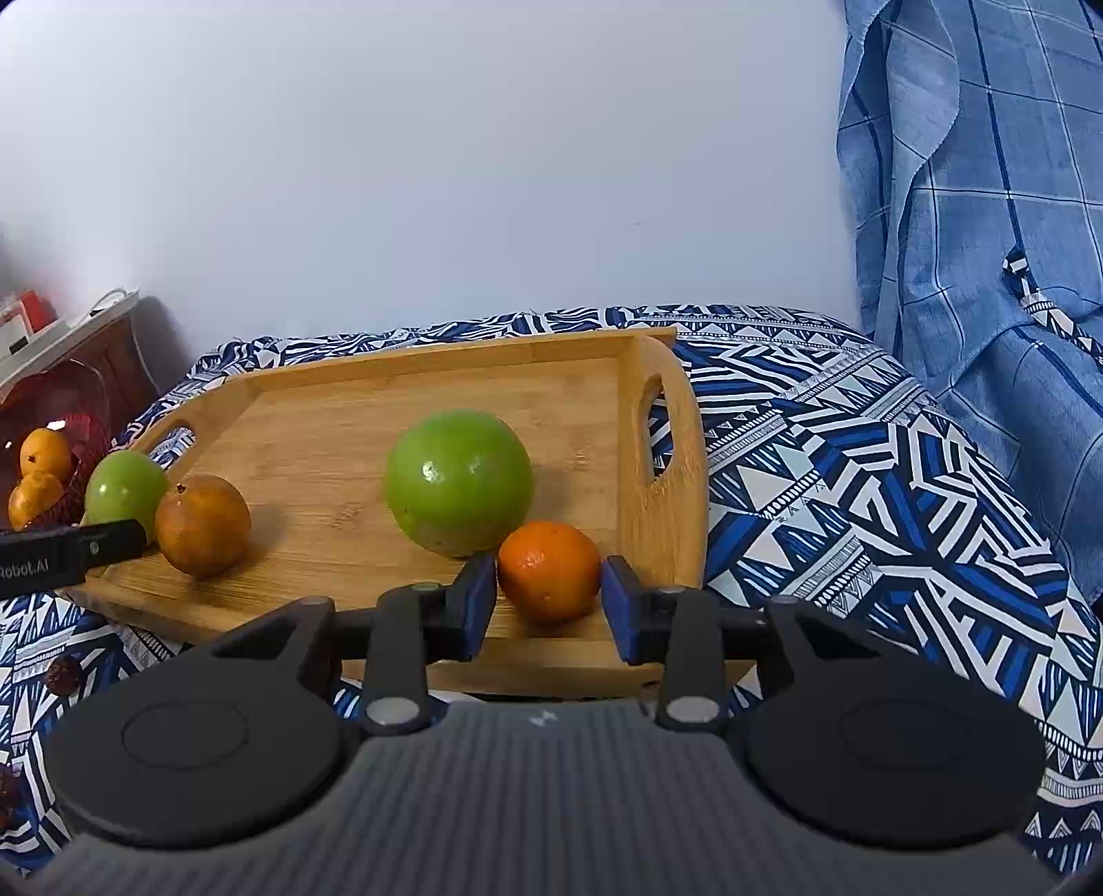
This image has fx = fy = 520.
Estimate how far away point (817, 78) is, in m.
0.382
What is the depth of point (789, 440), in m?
0.271
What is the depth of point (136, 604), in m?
0.174
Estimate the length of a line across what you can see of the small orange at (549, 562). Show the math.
True size ≈ 3.2 cm
Edge pixels: (549, 521), (549, 628)
Size in pixels = 628 - 521 = 107 px
